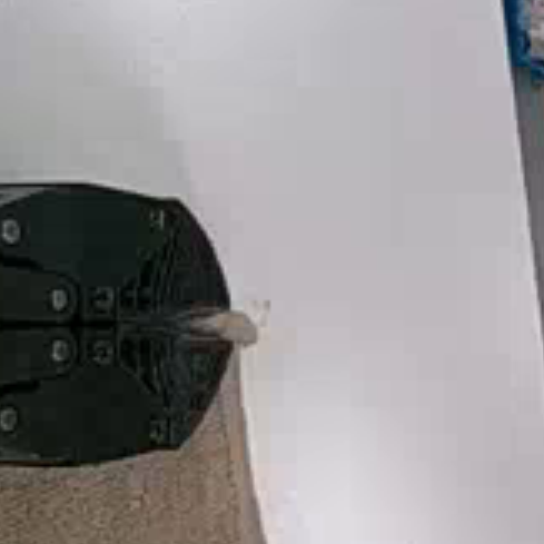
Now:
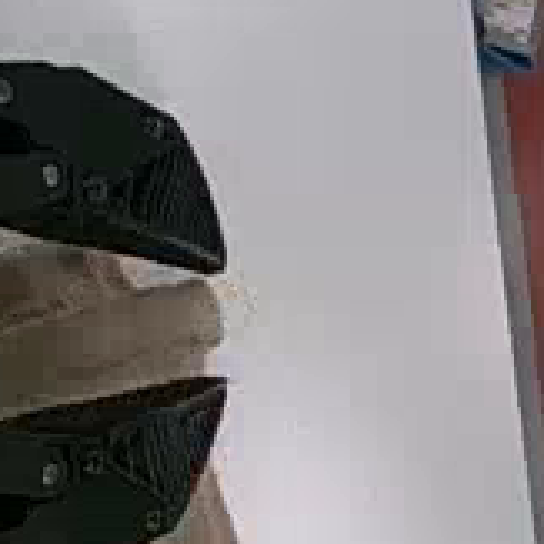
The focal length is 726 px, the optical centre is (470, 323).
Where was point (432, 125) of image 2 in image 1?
[454, 141]
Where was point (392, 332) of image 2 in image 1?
[409, 358]
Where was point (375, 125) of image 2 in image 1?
[392, 142]
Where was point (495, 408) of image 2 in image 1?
[523, 437]
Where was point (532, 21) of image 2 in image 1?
out of view
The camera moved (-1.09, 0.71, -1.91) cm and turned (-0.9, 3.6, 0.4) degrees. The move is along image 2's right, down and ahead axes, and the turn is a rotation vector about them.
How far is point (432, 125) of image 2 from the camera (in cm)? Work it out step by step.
In image 1: (454, 141)
Lens distortion: small
Without the rotation = (454, 141) rotated by (0.9, -3.6, -0.4) degrees = (407, 128)
Disparity in x = 407 - 432 = -25 px
Pixels from centre = 407 - 470 = -63 px
Depth = (focal length * move right - pixels from centre * move ahead) / disparity = (726 * (-1.09) - (-63) * (-1.91)) / (-25) = (-791.34 - 120.33) / (-25) = -911.67 / (-25) = 36.5 cm
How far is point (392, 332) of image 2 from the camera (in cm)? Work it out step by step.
In image 1: (409, 358)
Lens distortion: small
Without the rotation = (409, 358) rotated by (0.9, -3.6, -0.4) degrees = (363, 347)
Disparity in x = 363 - 392 = -29 px
Pixels from centre = 363 - 470 = -107 px
Depth = (focal length * move right - pixels from centre * move ahead) / disparity = (726 * (-1.09) - (-107) * (-1.91)) / (-29) = (-791.34 - 204.37) / (-29) = -995.71 / (-29) = 34.3 cm
